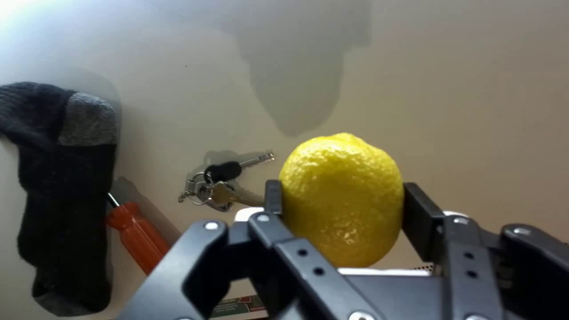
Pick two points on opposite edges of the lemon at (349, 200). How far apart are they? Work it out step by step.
Actual size ≈ 6.4 cm
Endpoints: (290, 155), (397, 237)
Apparent size = √((397 - 290)² + (237 - 155)²) = 135 px
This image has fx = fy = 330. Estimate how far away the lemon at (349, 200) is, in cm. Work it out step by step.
Distance from the camera = focal length · actual size / apparent size = 330 · 6.4 / 135 = 15.6 cm
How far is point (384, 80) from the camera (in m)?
0.253
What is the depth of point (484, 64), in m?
0.239
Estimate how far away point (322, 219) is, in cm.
14.6
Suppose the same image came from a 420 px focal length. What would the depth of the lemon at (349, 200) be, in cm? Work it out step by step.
Distance from the camera = focal length · actual size / apparent size = 420 · 6.4 / 135 = 19.9 cm
